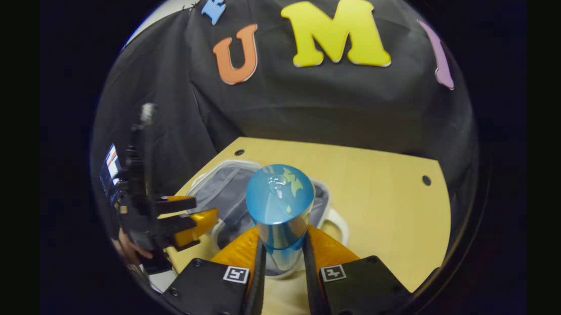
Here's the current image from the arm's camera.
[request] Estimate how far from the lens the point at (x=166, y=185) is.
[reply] 98.1 centimeters
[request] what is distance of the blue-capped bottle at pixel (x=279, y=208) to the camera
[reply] 7.2 centimeters
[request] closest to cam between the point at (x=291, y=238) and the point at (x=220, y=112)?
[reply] the point at (x=291, y=238)
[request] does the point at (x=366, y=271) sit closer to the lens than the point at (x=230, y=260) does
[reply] yes
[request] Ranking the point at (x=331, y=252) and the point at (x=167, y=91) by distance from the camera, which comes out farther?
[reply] the point at (x=167, y=91)
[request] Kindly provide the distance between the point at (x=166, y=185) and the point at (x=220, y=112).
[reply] 75.7 centimeters
